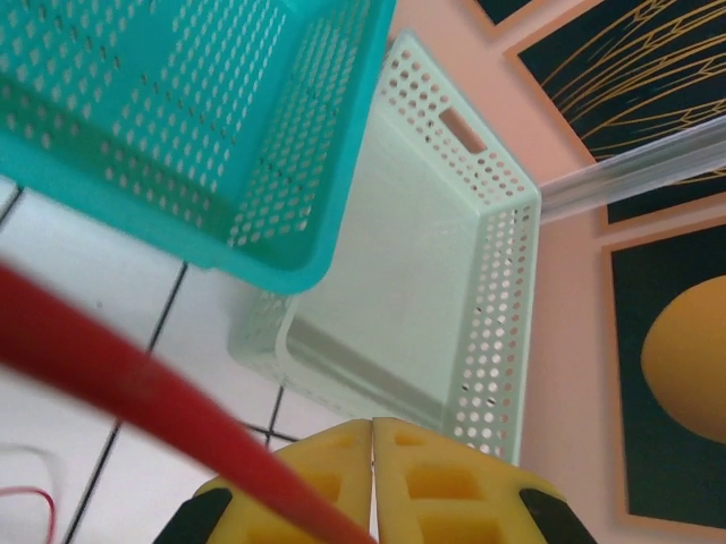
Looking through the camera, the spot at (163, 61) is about 12.7 inches away.
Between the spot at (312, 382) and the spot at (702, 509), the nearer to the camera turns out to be the spot at (312, 382).
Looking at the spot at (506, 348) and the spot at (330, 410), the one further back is the spot at (506, 348).
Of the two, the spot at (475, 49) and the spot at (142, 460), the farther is the spot at (475, 49).
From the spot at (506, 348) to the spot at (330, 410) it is 7.5 inches.
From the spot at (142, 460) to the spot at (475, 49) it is 19.8 inches.
